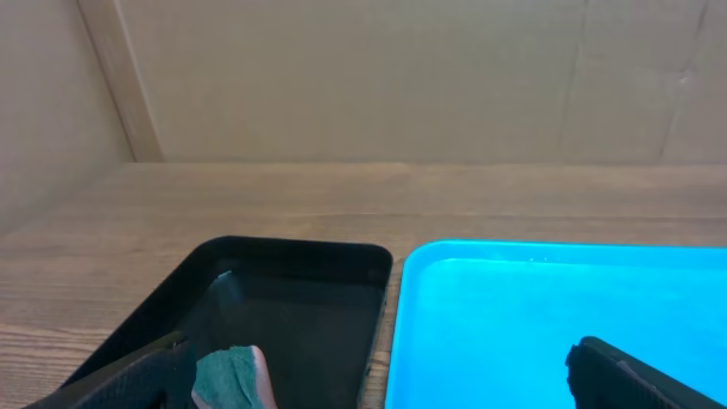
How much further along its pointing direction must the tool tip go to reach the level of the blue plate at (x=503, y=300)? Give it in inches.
7.9 inches
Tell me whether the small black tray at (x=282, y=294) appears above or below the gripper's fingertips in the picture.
Above
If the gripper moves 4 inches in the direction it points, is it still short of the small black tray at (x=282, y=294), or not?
Yes
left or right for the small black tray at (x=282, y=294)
Left
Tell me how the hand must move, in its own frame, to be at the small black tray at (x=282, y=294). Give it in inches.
Left by 3.7 inches, down by 5.9 inches, forward by 8.6 inches
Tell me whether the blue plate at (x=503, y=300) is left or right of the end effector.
Right
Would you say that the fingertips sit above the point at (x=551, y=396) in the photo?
Yes
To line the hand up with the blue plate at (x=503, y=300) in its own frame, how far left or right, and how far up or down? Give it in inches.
Right by 4.1 inches, down by 5.6 inches
